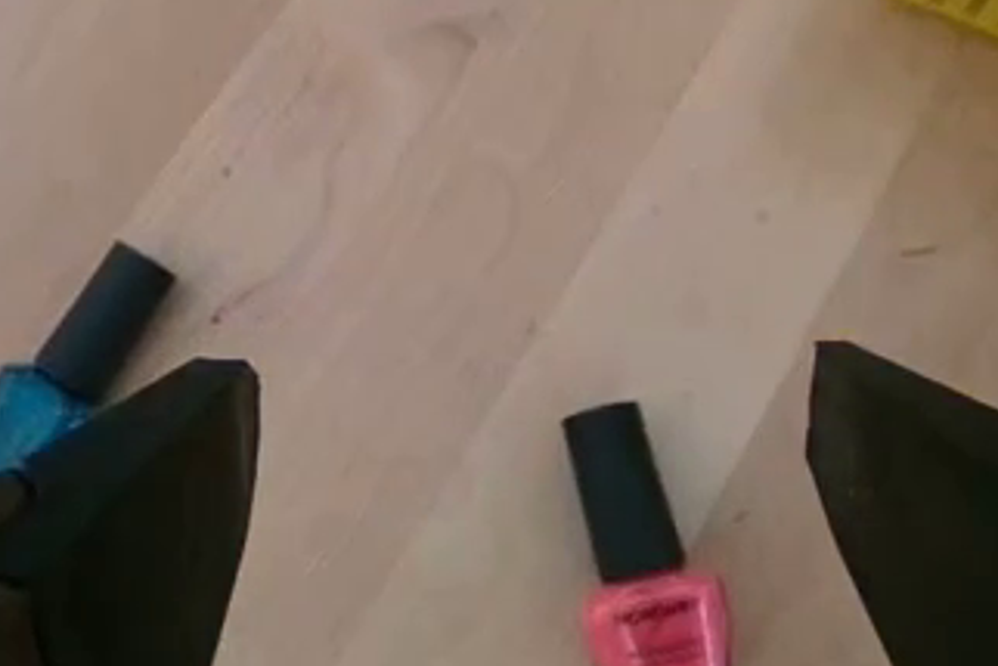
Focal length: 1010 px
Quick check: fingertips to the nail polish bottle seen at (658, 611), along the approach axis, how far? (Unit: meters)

The nail polish bottle seen at (658, 611): 0.044 meters.

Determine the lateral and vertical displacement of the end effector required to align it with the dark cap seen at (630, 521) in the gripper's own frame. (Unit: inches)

In the gripper frame, pointing the fingers straight at the dark cap seen at (630, 521) calls for a shift of 1.0 inches to the right and 2.4 inches down.

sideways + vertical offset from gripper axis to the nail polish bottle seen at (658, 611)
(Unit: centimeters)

You'd move 2.9 centimeters to the right and 7.2 centimeters down.

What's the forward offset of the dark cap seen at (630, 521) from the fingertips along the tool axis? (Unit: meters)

Still 0.055 meters.

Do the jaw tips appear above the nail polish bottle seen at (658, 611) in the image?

Yes.

